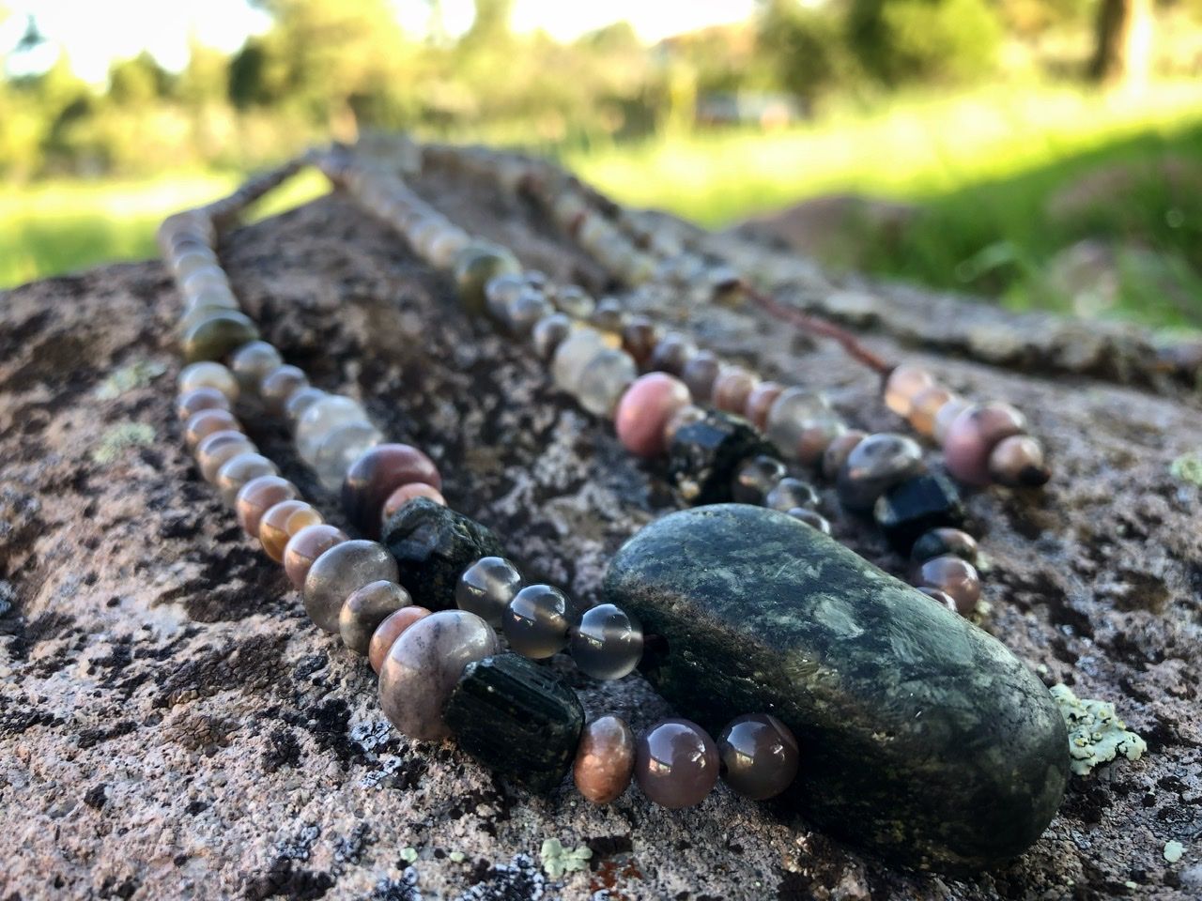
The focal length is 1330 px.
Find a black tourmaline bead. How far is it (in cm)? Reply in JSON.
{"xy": [516, 720], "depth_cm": 11.5}
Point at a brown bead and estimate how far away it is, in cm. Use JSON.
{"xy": [382, 481], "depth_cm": 14.7}
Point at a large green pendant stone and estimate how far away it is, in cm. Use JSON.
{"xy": [850, 685], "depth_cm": 11.4}
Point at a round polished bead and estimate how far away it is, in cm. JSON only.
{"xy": [430, 669], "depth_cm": 11.8}
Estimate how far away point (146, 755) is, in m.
0.119
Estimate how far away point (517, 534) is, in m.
0.153
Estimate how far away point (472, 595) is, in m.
0.130
